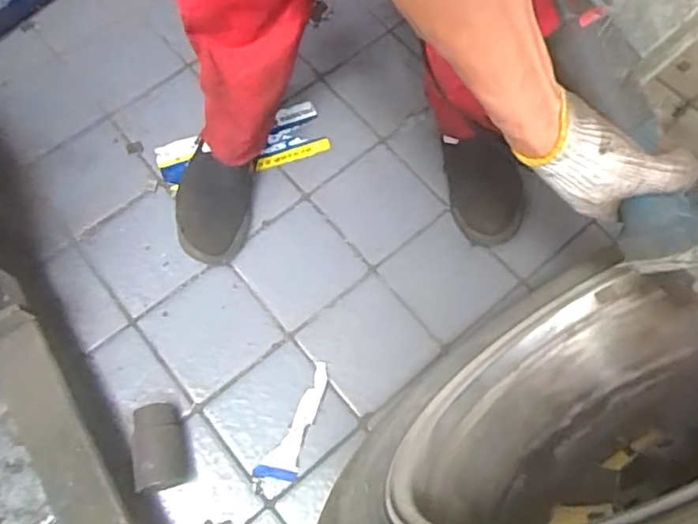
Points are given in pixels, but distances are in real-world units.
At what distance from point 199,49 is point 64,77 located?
1.221 ft

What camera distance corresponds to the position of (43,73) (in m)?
0.97

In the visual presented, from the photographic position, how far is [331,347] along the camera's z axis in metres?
0.83

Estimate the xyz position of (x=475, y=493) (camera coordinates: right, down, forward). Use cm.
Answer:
(12.2, 22.4, 57.9)

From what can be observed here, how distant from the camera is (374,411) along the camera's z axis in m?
0.80

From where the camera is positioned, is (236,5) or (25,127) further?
(25,127)

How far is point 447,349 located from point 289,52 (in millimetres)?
452

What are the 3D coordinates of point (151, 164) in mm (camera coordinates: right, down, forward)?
(-303, -150, 921)

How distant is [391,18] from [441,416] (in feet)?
2.31

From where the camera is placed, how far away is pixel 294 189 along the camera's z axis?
91.3 cm

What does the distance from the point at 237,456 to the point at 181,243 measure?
297 mm

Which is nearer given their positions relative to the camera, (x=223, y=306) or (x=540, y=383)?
(x=540, y=383)

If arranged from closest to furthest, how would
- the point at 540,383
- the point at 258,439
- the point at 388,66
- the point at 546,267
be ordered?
the point at 540,383
the point at 258,439
the point at 546,267
the point at 388,66

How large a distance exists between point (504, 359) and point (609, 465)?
0.563 feet

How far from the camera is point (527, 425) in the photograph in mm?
659

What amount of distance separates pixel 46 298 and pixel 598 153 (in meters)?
0.72

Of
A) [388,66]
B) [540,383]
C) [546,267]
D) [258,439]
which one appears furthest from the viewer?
[388,66]

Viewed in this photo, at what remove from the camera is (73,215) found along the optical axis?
0.90 meters

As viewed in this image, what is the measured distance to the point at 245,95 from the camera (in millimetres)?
780

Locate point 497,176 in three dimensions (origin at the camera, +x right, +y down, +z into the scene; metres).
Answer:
(0.208, -0.120, 0.839)

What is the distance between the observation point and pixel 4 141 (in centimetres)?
92.8

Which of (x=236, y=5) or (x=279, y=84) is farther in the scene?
(x=279, y=84)

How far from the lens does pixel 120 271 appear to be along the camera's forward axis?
0.85 m
